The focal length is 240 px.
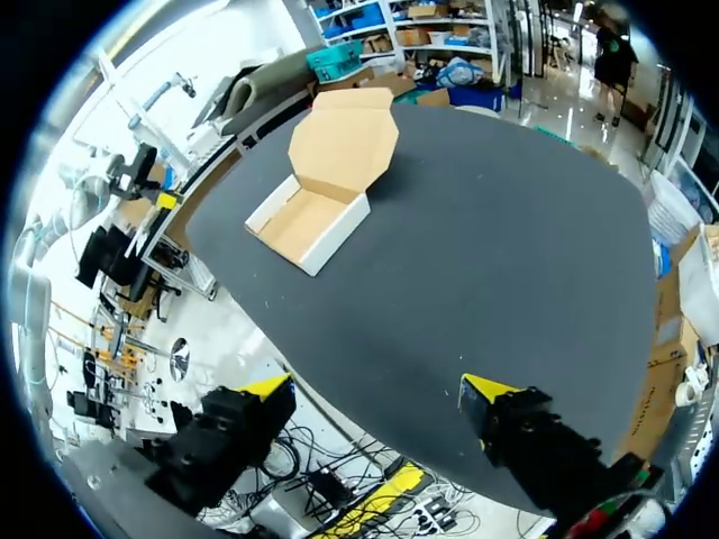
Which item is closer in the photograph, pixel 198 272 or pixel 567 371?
pixel 567 371

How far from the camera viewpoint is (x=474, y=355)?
9.66 inches

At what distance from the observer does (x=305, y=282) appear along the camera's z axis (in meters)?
0.350

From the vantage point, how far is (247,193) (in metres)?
0.537

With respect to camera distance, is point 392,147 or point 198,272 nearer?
point 392,147

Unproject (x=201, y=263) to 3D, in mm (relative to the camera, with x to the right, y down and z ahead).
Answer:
(-1418, -196, 1548)

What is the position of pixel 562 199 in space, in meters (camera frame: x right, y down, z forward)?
(0.328, -0.154, 0.294)

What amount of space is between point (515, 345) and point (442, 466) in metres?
0.164

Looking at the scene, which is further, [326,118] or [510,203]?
[326,118]

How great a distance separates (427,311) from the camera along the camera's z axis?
0.283m

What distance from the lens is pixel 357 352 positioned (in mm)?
284

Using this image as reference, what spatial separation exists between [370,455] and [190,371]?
149.9 cm

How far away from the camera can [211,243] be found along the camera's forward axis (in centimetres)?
49.0

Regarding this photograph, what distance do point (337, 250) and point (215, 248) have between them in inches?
13.86

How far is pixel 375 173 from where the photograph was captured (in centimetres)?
32.2

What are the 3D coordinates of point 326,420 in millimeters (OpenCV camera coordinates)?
(-204, 562, 868)

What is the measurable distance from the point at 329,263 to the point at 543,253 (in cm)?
31.7

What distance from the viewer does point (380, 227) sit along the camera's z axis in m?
0.357

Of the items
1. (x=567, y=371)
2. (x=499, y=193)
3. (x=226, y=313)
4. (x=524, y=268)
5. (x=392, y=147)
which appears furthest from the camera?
(x=226, y=313)

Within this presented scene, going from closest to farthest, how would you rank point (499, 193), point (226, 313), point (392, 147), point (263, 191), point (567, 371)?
point (567, 371)
point (392, 147)
point (499, 193)
point (263, 191)
point (226, 313)

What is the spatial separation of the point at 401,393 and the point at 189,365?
1.906m

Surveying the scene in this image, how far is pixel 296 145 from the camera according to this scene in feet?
1.320

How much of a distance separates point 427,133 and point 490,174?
7.95 inches
